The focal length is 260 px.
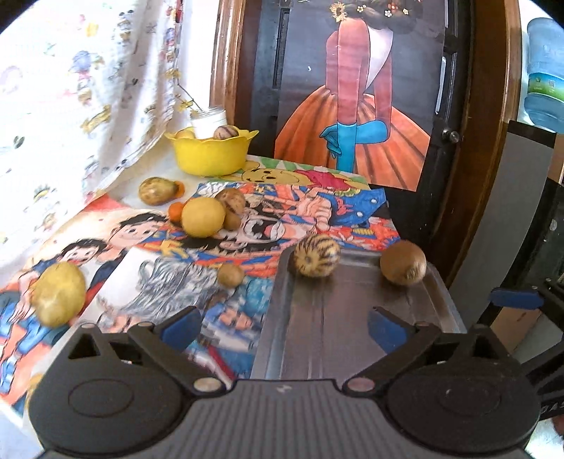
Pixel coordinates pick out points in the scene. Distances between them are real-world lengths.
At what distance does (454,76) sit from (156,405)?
1191 mm

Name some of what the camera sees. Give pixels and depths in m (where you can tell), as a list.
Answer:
- cartoon-print tablecloth (147, 254): 0.287 m
- steel tray (352, 317): 0.248 m
- round yellow fruit (202, 216): 0.327 m
- brown kiwi (402, 261): 0.270 m
- potato-like yellow fruit (59, 298)
- white jar (209, 121): 0.499 m

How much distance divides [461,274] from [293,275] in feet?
2.651

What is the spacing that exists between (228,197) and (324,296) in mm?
214

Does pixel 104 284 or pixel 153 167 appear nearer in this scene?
pixel 104 284

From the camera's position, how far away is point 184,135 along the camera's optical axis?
1.744 feet

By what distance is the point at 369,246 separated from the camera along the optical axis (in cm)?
37.0

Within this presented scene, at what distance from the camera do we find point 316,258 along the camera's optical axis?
0.896 ft

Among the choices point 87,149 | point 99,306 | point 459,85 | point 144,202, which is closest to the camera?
point 99,306

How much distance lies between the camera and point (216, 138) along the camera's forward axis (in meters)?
0.494

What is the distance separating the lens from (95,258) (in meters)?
0.269

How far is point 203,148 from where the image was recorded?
497 millimetres

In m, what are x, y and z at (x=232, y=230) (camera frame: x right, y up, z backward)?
(-0.075, 0.021, -0.372)

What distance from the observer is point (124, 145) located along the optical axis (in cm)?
39.1

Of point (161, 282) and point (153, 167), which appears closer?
point (161, 282)

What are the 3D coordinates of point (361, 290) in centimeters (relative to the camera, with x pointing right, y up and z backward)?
(8.7, -5.2, -28.4)

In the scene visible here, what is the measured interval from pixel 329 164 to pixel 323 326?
2.640 ft

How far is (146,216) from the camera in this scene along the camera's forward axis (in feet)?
1.270
